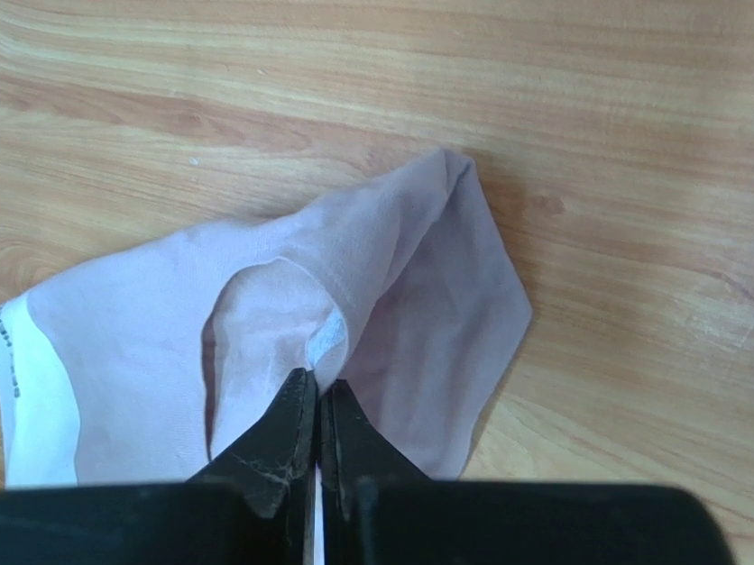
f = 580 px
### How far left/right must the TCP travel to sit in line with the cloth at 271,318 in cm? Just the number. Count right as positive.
-2.0

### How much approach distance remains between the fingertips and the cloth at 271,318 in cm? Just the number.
6.1

